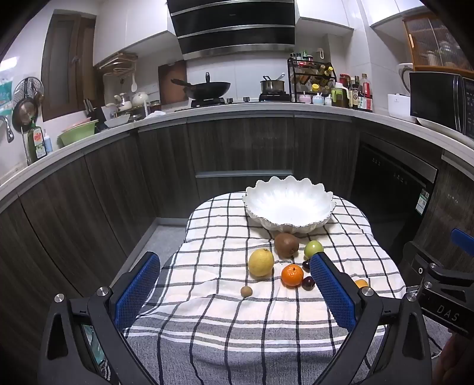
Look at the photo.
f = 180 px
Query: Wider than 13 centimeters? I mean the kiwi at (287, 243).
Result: No
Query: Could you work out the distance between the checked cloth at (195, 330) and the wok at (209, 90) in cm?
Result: 120.0 centimeters
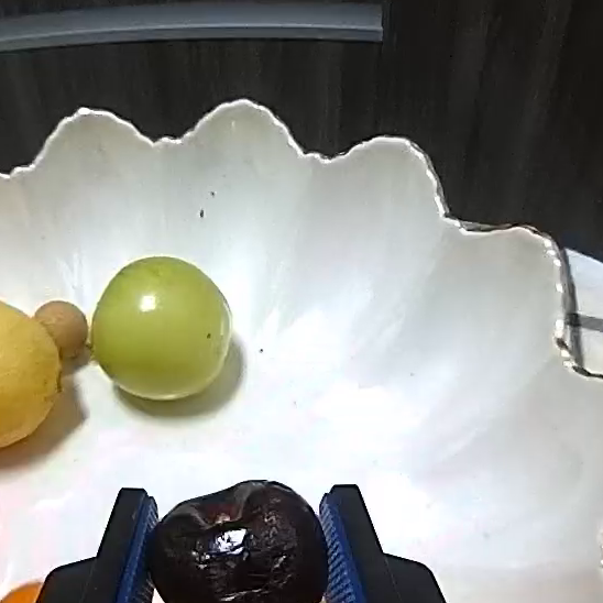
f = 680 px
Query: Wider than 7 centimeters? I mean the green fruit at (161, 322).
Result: No
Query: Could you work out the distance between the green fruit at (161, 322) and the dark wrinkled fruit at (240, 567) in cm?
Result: 12.3 centimeters
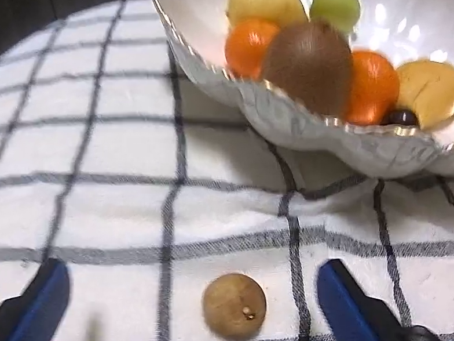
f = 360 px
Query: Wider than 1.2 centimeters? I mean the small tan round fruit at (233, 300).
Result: Yes
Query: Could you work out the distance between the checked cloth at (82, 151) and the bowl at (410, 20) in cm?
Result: 31.4 centimeters
